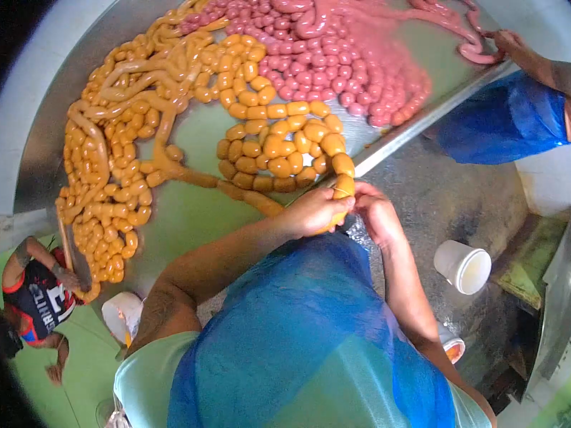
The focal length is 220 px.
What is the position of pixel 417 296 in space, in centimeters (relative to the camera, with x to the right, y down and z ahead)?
(24.0, 15.4, 33.0)

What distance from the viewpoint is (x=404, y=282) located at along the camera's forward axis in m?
0.34

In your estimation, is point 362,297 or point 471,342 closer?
point 362,297

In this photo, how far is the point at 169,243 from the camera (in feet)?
1.91

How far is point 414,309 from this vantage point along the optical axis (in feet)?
1.06

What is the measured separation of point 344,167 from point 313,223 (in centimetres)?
14.9

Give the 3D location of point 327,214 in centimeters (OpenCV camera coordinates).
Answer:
(6.3, 0.1, 32.2)

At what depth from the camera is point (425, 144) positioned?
1.19m

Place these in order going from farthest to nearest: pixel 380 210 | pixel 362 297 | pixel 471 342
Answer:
pixel 471 342, pixel 380 210, pixel 362 297

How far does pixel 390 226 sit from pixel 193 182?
46.5 centimetres

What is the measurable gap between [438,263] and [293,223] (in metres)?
1.46

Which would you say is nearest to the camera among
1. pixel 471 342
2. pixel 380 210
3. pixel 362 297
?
pixel 362 297

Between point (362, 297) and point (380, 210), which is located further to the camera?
point (380, 210)

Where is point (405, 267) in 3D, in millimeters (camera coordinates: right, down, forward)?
(212, 97, 343)

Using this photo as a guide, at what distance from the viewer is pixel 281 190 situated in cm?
49.4

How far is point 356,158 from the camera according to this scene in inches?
20.45

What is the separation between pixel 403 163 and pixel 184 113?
1.27 meters

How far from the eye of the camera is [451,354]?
114.8cm

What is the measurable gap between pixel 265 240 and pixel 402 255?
0.24 m

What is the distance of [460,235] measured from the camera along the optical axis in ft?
4.27

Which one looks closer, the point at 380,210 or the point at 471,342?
the point at 380,210

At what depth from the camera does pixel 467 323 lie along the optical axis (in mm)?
1380

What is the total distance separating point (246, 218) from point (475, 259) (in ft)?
4.45
